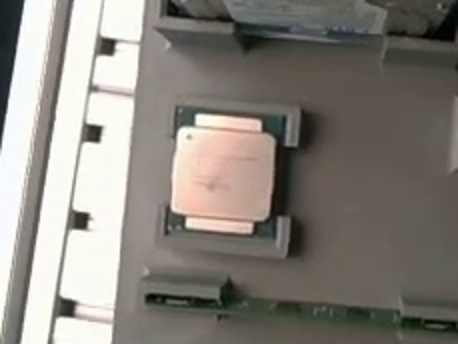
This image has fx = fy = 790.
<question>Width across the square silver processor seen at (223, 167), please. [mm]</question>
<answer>43 mm.</answer>
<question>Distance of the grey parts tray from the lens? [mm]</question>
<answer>344 mm.</answer>
